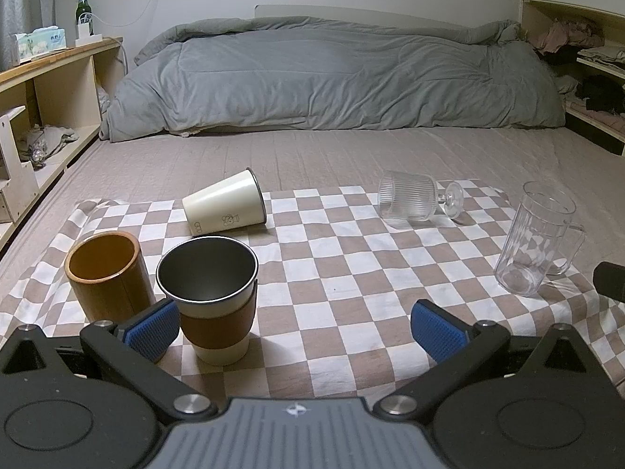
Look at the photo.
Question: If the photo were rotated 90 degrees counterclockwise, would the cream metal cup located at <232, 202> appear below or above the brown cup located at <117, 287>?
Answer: Above.

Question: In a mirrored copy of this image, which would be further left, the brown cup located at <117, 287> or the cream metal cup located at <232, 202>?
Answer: The cream metal cup.

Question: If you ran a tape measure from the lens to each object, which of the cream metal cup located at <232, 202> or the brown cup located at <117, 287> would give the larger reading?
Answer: The cream metal cup.

